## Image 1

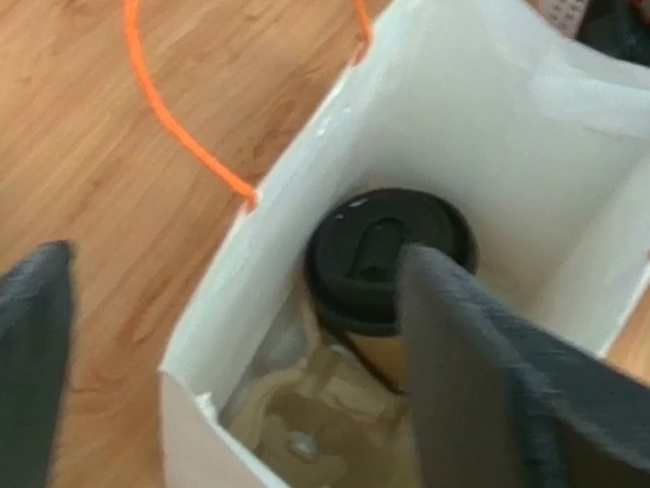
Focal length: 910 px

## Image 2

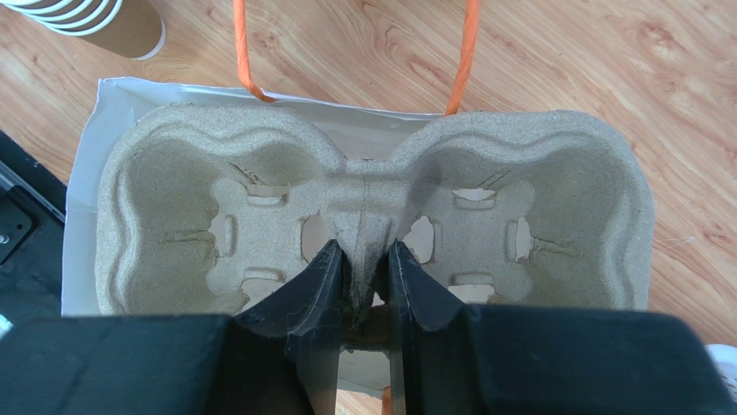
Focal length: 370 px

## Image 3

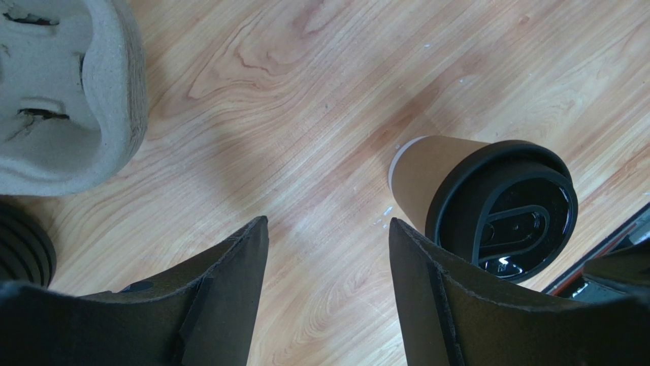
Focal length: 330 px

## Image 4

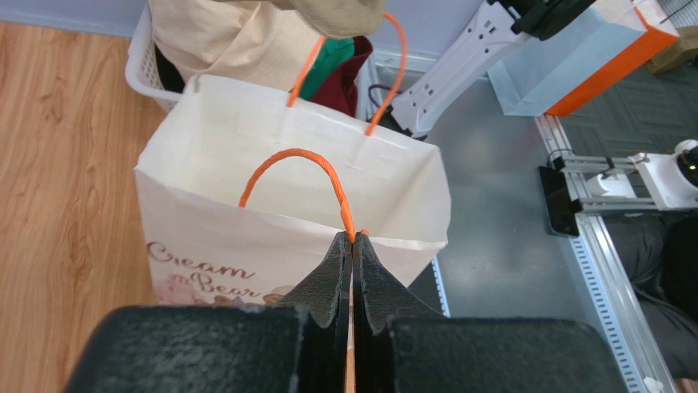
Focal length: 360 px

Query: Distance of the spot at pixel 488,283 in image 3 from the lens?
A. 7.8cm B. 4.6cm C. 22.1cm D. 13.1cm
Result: A.
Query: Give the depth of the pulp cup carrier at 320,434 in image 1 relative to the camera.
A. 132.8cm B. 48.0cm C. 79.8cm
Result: B.
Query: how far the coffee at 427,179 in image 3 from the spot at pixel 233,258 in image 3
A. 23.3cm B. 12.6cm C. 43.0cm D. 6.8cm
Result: B.
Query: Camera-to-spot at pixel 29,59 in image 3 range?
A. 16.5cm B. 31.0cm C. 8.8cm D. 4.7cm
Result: A.
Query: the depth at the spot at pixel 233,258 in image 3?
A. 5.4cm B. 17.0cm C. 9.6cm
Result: C.
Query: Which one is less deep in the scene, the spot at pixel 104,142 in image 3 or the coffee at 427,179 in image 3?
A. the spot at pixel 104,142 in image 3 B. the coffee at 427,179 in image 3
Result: A.
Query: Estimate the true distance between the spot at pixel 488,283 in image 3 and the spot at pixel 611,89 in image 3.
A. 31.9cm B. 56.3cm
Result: A.
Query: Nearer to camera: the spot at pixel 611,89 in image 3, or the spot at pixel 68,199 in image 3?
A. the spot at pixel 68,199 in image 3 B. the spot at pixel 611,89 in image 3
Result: A.
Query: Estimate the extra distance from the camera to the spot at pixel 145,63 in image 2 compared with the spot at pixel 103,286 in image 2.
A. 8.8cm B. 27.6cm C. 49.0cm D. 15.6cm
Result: B.
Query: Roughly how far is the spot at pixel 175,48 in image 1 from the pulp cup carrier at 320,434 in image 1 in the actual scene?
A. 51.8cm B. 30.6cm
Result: B.
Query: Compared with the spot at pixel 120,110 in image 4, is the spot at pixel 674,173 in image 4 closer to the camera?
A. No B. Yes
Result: A.
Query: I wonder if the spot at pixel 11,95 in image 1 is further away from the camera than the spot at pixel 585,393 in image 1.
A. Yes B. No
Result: A.
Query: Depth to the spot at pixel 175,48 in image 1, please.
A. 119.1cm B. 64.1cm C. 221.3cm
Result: B.
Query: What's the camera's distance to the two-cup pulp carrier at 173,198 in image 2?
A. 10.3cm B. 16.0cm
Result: B.
